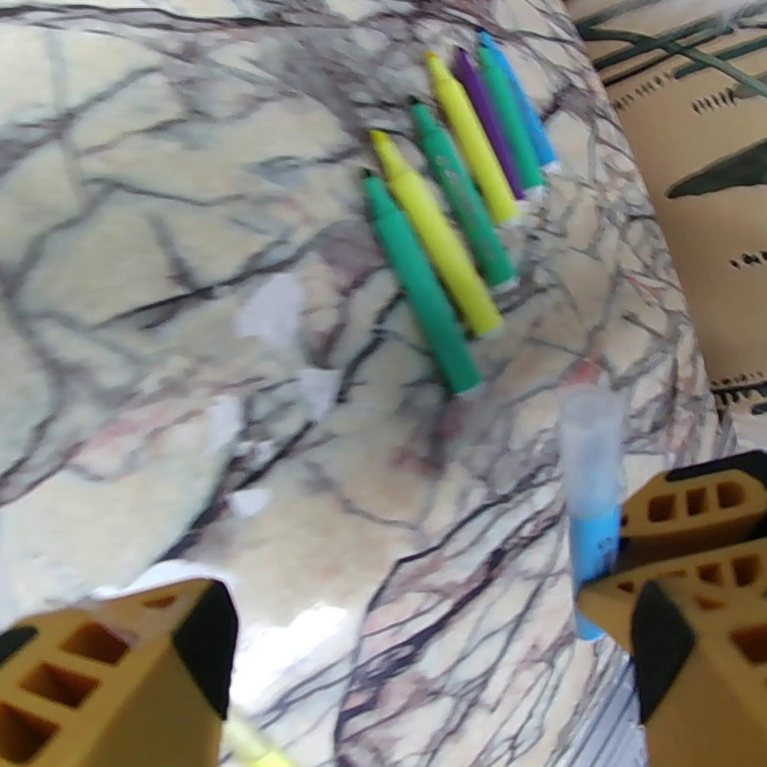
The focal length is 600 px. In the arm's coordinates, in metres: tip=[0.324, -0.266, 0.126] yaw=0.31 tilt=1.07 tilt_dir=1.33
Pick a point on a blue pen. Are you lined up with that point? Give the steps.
Blue pen: at (537, 135)
Spot straight below the gripper: (157, 554)
Error right in the image ≈ 0.222 m
Error up in the image ≈ 0.281 m
Image right, in the arm's axes = (cos(yaw), sin(yaw)) = (cos(0.31), sin(0.31)) = (0.952, 0.305)
Image up, in the arm's axes = (-sin(yaw), cos(yaw)) = (-0.305, 0.952)
Move = error right × image right + error up × image up = 0.222 × (0.952, 0.305) + 0.281 × (-0.305, 0.952) = (0.126, 0.335) m
New position = tip + move = (0.324, -0.266) + (0.126, 0.335) = (0.450, 0.069) m
Distance to move = √(0.126² + 0.335²) = 0.358 m
Lined up (within 0.02 m)? 0.358 ≥ 0.02, so no
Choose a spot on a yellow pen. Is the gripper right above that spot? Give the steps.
Yellow pen: at (442, 246)
Spot straight below the gripper: (157, 554)
Error right in the image ≈ 0.125 m
Error up in the image ≈ 0.153 m
Image right, in the arm's axes = (cos(yaw), sin(yaw)) = (cos(0.31), sin(0.31)) = (0.952, 0.305)
Image up, in the arm's axes = (-sin(yaw), cos(yaw)) = (-0.305, 0.952)
Move = error right × image right + error up × image up = 0.125 × (0.952, 0.305) + 0.153 × (-0.305, 0.952) = (0.072, 0.184) m
New position = tip + move = (0.324, -0.266) + (0.072, 0.184) = (0.396, -0.082) m
Distance to move = √(0.072² + 0.184²) = 0.198 m
Lined up (within 0.02 m)? 0.198 ≥ 0.02, so no
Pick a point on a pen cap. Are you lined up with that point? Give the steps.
Pen cap: at (592, 412)
Spot straight below the gripper: (157, 554)
Error right in the image ≈ 0.047 m
Error up in the image ≈ 0.036 m
Image right, in the arm's axes = (cos(yaw), sin(yaw)) = (cos(0.31), sin(0.31)) = (0.952, 0.305)
Image up, in the arm's axes = (-sin(yaw), cos(yaw)) = (-0.305, 0.952)
Move = error right × image right + error up × image up = 0.047 × (0.952, 0.305) + 0.036 × (-0.305, 0.952) = (0.034, 0.049) m
New position = tip + move = (0.324, -0.266) + (0.034, 0.049) = (0.358, -0.217) m
Distance to move = √(0.034² + 0.049²) = 0.060 m
Lined up (within 0.02 m)? 0.060 ≥ 0.02, so no
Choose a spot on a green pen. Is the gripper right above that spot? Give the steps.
Green pen: at (427, 299)
Spot straight below the gripper: (157, 554)
Error right in the image ≈ 0.116 m
Error up in the image ≈ 0.122 m
Image right, in the arm's axes = (cos(yaw), sin(yaw)) = (cos(0.31), sin(0.31)) = (0.952, 0.305)
Image up, in the arm's axes = (-sin(yaw), cos(yaw)) = (-0.305, 0.952)
Move = error right × image right + error up × image up = 0.116 × (0.952, 0.305) + 0.122 × (-0.305, 0.952) = (0.073, 0.152) m
New position = tip + move = (0.324, -0.266) + (0.073, 0.152) = (0.397, -0.114) m
Distance to move = √(0.073² + 0.152²) = 0.169 m
Lined up (within 0.02 m)? 0.169 ≥ 0.02, so no
